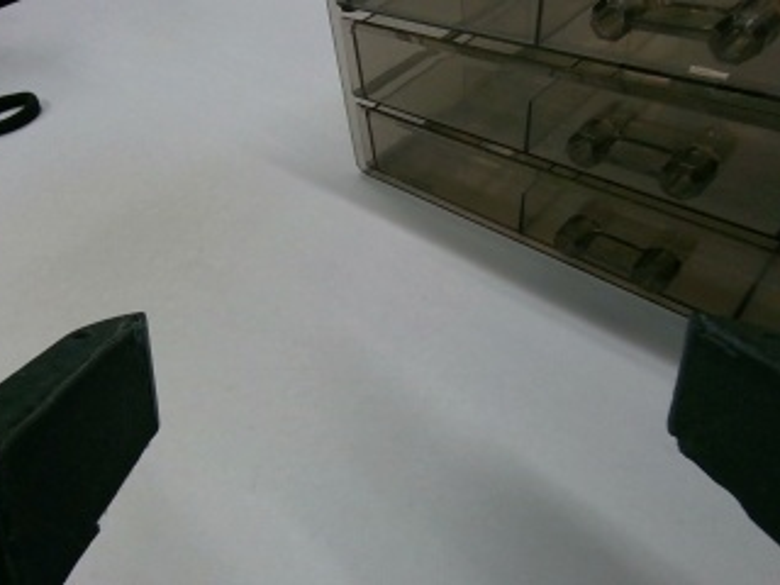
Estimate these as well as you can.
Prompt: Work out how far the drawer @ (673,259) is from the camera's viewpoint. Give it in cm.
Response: About 15.2 cm

